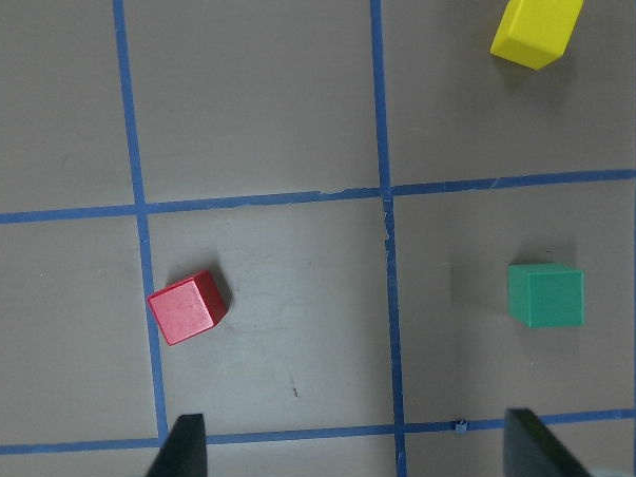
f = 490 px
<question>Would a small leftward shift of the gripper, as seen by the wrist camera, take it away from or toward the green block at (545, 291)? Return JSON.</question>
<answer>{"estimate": "away from"}</answer>
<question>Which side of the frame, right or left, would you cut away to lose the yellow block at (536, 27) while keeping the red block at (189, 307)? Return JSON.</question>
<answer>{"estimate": "right"}</answer>
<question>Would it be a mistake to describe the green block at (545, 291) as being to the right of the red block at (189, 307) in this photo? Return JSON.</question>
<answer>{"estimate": "no"}</answer>
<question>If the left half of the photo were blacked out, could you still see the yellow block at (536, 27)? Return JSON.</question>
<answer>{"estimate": "yes"}</answer>
